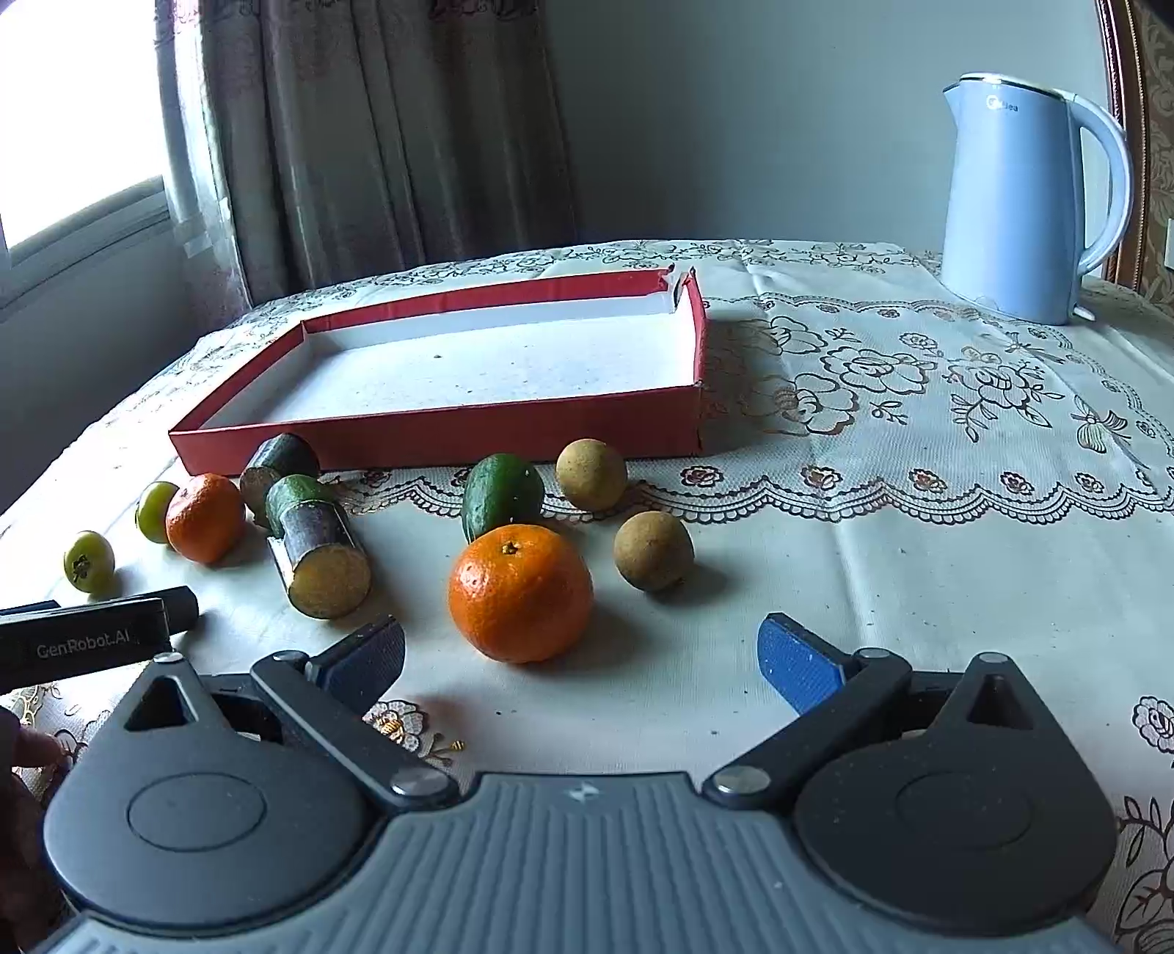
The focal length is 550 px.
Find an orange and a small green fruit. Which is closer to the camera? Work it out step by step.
Orange: pixel (522, 591), depth ≈ 15.1 cm
Small green fruit: pixel (503, 496), depth ≈ 19.9 cm
Comparison: 15.1 < 19.9
Closer: orange
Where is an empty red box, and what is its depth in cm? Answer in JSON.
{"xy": [456, 434], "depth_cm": 24.6}
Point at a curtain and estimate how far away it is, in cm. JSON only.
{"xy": [382, 140], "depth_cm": 80.6}
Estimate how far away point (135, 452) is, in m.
0.351
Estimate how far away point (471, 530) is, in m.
0.197
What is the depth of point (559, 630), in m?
0.155
